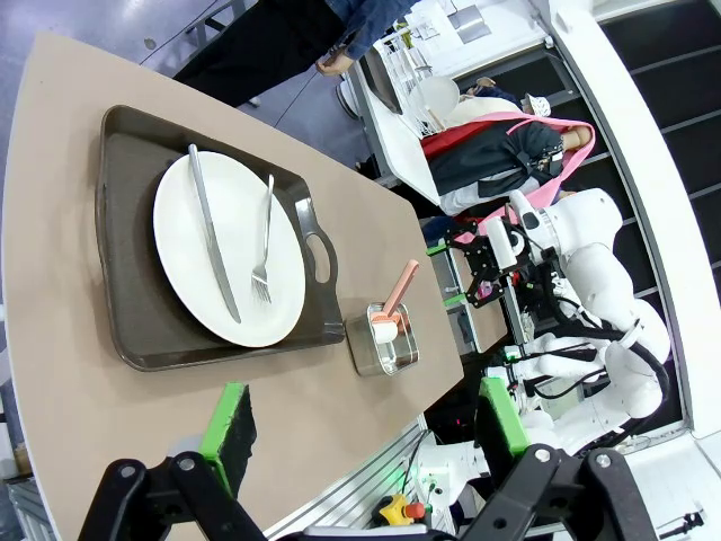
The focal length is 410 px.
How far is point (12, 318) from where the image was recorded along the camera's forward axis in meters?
0.240

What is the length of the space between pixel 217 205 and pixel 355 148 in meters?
3.049

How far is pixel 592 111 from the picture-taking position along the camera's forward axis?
12.701ft

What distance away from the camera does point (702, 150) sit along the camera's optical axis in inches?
121.33

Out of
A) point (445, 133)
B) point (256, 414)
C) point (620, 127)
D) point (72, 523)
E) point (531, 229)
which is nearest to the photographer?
point (72, 523)

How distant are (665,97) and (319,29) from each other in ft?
14.078

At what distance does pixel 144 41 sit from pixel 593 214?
6.374 ft

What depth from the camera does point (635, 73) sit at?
3401mm

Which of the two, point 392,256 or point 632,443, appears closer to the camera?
point 392,256

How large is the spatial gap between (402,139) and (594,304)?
1.185 metres

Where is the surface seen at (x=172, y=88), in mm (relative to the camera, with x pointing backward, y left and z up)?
(-487, 259, 261)

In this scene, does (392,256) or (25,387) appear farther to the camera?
(392,256)

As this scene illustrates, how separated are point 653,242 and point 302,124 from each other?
361.6cm

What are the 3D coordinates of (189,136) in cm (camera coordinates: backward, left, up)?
(-45.2, 20.8, 17.1)

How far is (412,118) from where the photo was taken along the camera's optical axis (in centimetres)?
185.1

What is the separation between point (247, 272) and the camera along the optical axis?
0.503 metres

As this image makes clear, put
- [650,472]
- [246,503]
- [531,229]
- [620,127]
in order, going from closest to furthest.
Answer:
[246,503] → [531,229] → [650,472] → [620,127]

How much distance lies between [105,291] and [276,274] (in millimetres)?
252

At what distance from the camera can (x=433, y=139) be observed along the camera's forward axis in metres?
2.027

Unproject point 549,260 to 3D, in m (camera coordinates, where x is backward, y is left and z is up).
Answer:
(-0.631, -0.315, 0.026)

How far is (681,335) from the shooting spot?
3294mm

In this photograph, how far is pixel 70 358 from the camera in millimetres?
279

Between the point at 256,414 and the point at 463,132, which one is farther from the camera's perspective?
the point at 463,132
